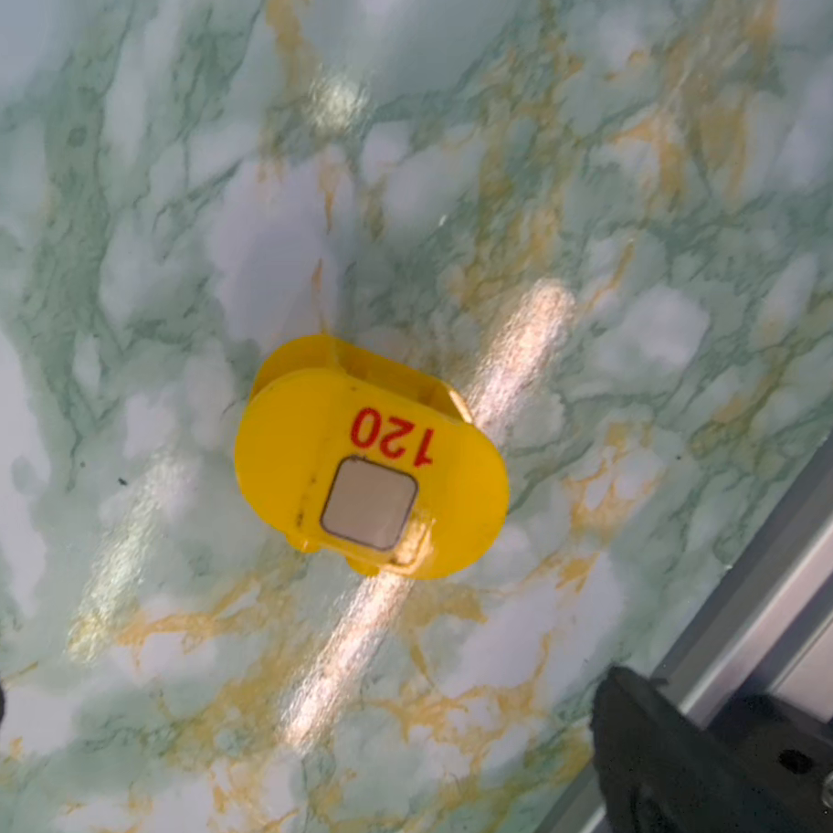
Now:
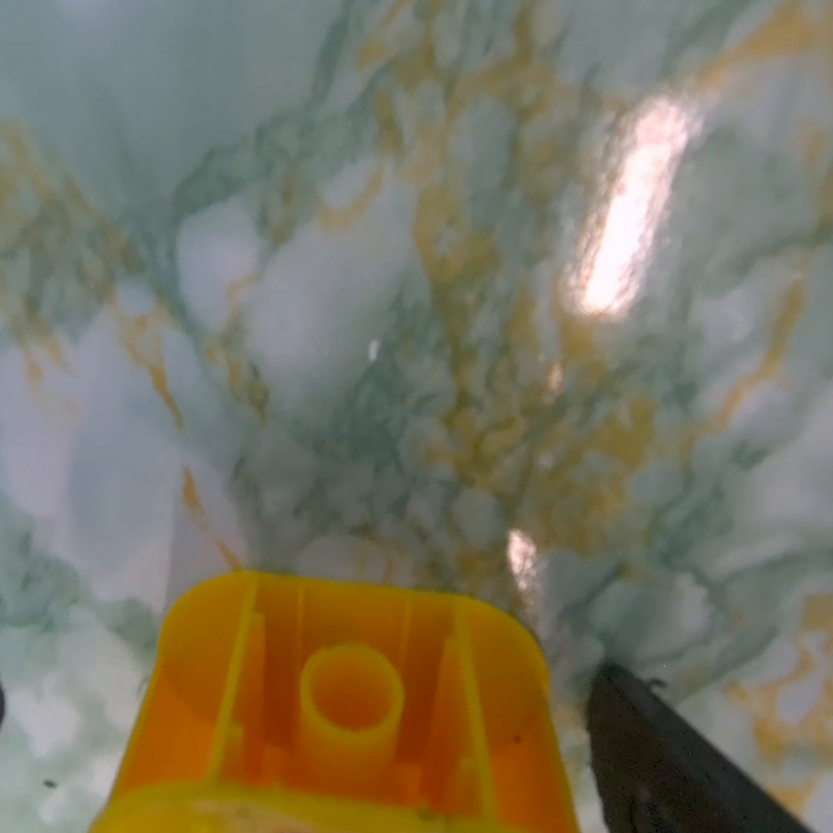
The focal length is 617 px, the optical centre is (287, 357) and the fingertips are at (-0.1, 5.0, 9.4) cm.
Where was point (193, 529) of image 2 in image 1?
[308, 300]
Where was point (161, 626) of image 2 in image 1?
[264, 361]
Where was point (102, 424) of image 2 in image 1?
[286, 219]
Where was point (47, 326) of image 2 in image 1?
[281, 154]
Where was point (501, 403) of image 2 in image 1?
[494, 268]
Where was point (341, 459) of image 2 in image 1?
[406, 278]
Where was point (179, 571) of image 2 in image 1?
[288, 327]
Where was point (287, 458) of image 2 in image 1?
[378, 270]
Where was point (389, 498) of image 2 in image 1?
[423, 308]
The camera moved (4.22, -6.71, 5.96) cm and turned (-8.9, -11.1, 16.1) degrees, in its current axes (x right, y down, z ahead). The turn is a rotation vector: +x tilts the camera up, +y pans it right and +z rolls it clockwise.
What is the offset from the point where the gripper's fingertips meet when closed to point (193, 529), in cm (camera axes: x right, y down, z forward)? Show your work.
Same point in image 1: (308, 300)
Lens distortion: small
Without the rotation = (308, 300) rotated by (8.9, 11.1, -16.1) degrees = (399, 178)
Disparity in y = 178 - 529 = -351 px
Pixels from centre = 178 - 357 = -179 px
Depth = (focal length × move down - pixels from centre × move ahead) / disparity = (617 × (-6.71) - (-179) × 5.96) / (-351) = (-4140.07 - (-1066.84)) / (-351) = -3073.23 / (-351) = 8.8 cm
Right of the camera ≈ -1.4 cm
Down from the camera ≈ 2.3 cm
Offset = (right, down, depth) - fingertips = (-1.4, 2.3, 8.8) - (-0.1, 5.0, 9.4) = (-1.3, -2.7, -0.6) cm
Between the fingers? no
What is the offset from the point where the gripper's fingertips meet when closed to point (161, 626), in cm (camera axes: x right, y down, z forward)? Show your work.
Same point in image 1: (264, 361)
Lens distortion: small
Without the rotation = (264, 361) rotated by (8.9, 11.1, -16.1) degrees = (372, 254)
Disparity in y = 254 - 626 = -372 px
Pixels from centre = 254 - 357 = -103 px
Depth = (focal length × move down - pixels from centre × move ahead) / disparity = (617 × (-6.71) - (-103) × 5.96) / (-372) = (-4140.07 - (-613.88)) / (-372) = -3526.19 / (-372) = 9.5 cm
Right of the camera ≈ -2.0 cm
Down from the camera ≈ 3.9 cm
Offset = (right, down, depth) - fingertips = (-2.0, 3.9, 9.5) - (-0.1, 5.0, 9.4) = (-1.9, -1.1, 0.1) cm
Between the fingers? maybe
